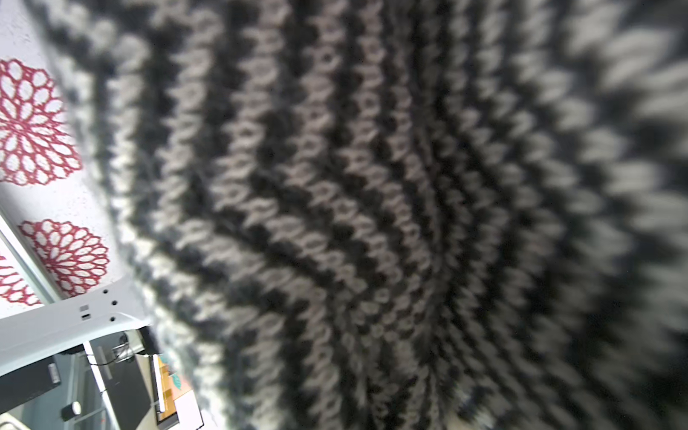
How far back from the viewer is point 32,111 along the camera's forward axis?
0.462m

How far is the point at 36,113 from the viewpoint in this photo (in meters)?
0.466

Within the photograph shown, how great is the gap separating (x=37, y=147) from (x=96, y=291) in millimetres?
378

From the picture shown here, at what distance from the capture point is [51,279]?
0.593 metres

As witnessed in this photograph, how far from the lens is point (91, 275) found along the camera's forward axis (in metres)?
0.636

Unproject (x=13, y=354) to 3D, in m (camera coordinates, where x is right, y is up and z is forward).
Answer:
(-0.326, -0.128, 0.259)

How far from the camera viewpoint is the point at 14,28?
409mm

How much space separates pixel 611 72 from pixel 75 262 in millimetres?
868

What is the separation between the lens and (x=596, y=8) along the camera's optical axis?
44 millimetres

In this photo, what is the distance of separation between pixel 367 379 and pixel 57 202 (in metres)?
0.761

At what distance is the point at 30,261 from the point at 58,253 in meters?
0.044

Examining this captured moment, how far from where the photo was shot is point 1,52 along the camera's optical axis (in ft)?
1.354

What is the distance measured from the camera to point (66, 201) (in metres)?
0.547

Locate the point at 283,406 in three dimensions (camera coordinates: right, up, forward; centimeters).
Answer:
(-1.2, -3.3, 5.3)

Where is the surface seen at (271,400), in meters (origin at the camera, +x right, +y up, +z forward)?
(-0.014, -0.032, 0.053)

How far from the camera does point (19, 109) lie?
453 mm
